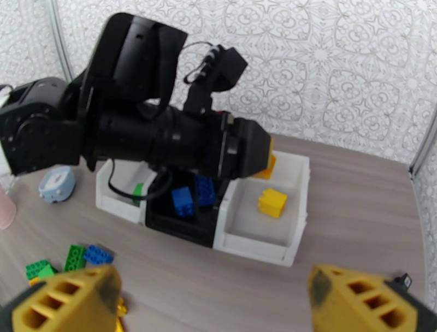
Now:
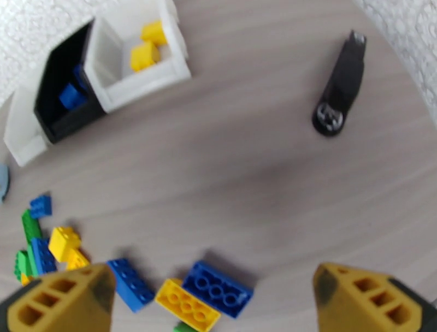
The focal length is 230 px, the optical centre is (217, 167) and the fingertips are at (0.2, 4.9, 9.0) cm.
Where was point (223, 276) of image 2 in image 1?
out of view
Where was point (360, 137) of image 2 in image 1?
out of view
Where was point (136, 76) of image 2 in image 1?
[254, 241]
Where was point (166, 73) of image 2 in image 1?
[277, 255]
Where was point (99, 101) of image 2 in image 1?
[214, 237]
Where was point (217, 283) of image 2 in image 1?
out of view
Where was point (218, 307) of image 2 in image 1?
out of view
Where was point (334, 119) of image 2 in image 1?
out of view
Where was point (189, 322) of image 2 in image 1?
out of view
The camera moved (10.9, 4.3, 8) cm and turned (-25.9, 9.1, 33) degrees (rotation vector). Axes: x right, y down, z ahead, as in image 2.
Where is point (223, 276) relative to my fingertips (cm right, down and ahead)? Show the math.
In image 1: out of view, so can't triangulate
Depth ~ 19.4 cm
Right of the camera ~ 0.6 cm
Down from the camera ~ 10.1 cm
From the fingertips = (right, down, depth) - fingertips = (0.6, 10.1, 19.4) - (0.2, 4.9, 9.0) = (0.4, 5.2, 10.4) cm
Between the fingers? no
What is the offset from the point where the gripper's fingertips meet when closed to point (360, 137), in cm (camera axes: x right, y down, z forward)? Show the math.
In image 1: out of view, so can't triangulate
Depth ~ 20.9 cm
Right of the camera ~ 15.6 cm
Down from the camera ~ -3.2 cm
From the fingertips = (right, down, depth) - fingertips = (15.6, -3.2, 20.9) - (0.2, 4.9, 9.0) = (15.4, -8.1, 11.9) cm
Between the fingers? no
